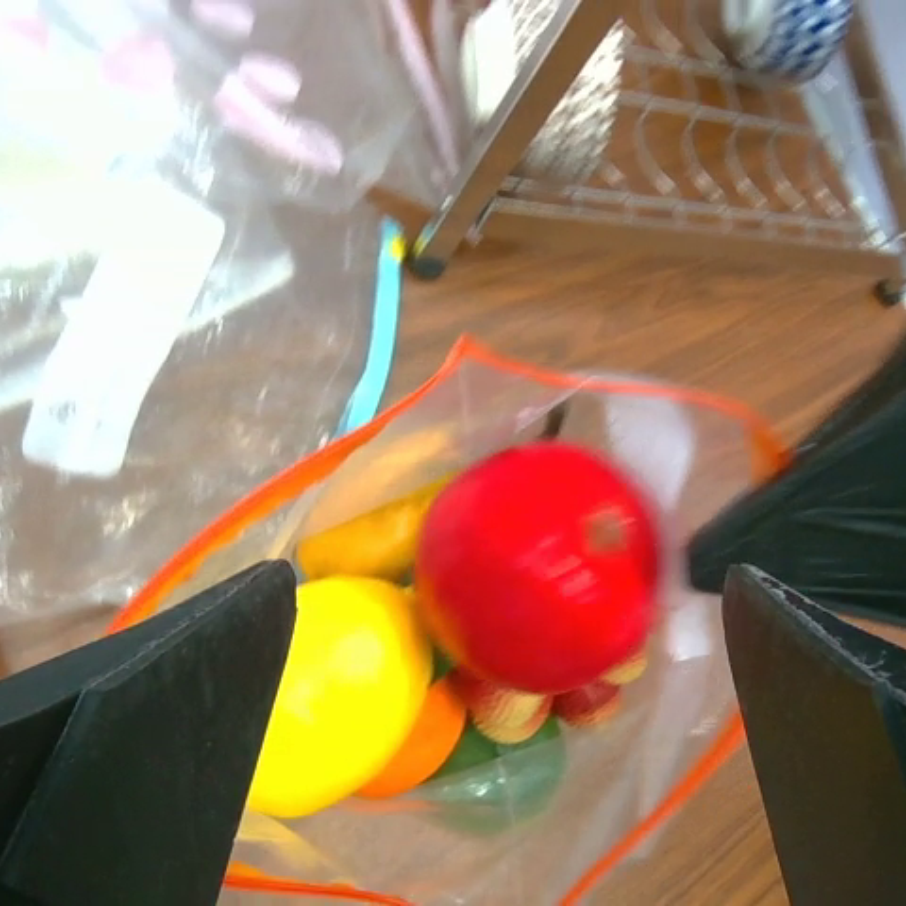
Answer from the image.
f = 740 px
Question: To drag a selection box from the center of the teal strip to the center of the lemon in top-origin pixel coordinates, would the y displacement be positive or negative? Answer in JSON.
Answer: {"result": "positive"}

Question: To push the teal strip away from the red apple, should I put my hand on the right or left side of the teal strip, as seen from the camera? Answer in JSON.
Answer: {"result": "right"}

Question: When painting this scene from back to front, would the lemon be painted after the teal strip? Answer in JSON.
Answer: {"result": "yes"}

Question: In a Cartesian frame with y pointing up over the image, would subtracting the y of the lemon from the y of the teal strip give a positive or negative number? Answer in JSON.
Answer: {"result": "positive"}

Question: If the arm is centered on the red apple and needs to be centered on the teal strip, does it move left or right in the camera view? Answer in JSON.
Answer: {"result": "left"}

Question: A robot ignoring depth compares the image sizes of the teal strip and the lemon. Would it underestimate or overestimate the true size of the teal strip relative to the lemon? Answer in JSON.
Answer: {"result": "underestimate"}

